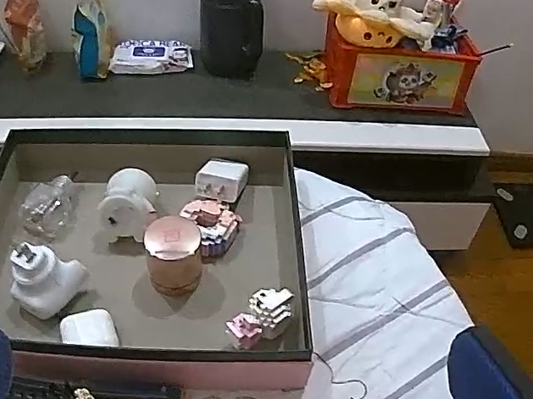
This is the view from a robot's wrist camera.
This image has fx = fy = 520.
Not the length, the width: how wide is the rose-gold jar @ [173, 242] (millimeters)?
40 millimeters
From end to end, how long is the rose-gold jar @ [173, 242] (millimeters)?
66 millimeters
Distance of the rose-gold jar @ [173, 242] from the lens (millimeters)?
400 millimeters
